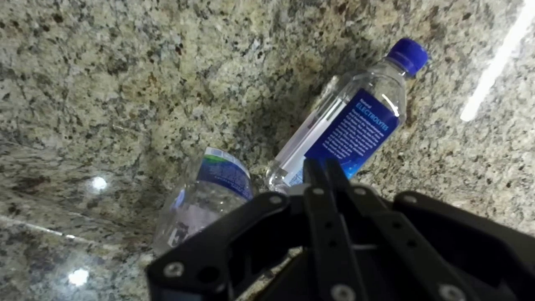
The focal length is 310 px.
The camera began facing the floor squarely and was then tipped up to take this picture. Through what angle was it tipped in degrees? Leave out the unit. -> 20
